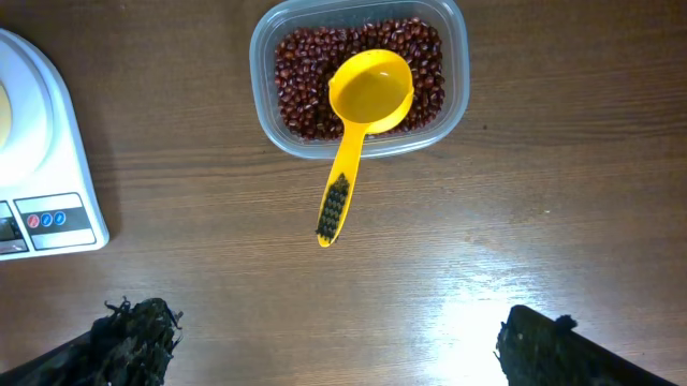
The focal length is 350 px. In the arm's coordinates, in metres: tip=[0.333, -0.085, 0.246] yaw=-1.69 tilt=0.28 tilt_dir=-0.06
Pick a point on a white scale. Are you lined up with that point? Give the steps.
White scale: pixel (50, 216)
Where the gripper would land: (345, 209)
Gap right in the picture: about -0.294 m
Gap up in the picture: about -0.028 m
Picture right, in the arm's axes = (cos(yaw), sin(yaw)) = (cos(-1.69), sin(-1.69)) = (-0.119, -0.993)
Picture up, in the arm's axes = (-sin(yaw), cos(yaw)) = (0.993, -0.119)
Move = gap right * picture right + gap up * picture up = -0.294 * (-0.119, -0.993) + (-0.028) * (0.993, -0.119) = (0.007, 0.295) m
New position = tip + move = (0.333, -0.085) + (0.007, 0.295) = (0.340, 0.210) m
Length of the move = sqrt(0.007^2 + 0.295^2) = 0.295 m
Lined up (within 0.02 m)? 0.295 >= 0.02, so no
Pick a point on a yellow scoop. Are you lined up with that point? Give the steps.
Yellow scoop: pixel (370, 84)
Where the gripper would land: (345, 209)
Gap right in the picture: about 0.019 m
Gap up in the picture: about 0.093 m
Picture right, in the arm's axes = (cos(yaw), sin(yaw)) = (cos(-1.69), sin(-1.69)) = (-0.119, -0.993)
Picture up, in the arm's axes = (-sin(yaw), cos(yaw)) = (0.993, -0.119)
Move = gap right * picture right + gap up * picture up = 0.019 * (-0.119, -0.993) + 0.093 * (0.993, -0.119) = (0.090, -0.030) m
New position = tip + move = (0.333, -0.085) + (0.090, -0.030) = (0.423, -0.115) m
Length of the move = sqrt(0.090^2 + (-0.030)^2) = 0.095 m
Lined up (within 0.02 m)? 0.095 >= 0.02, so no
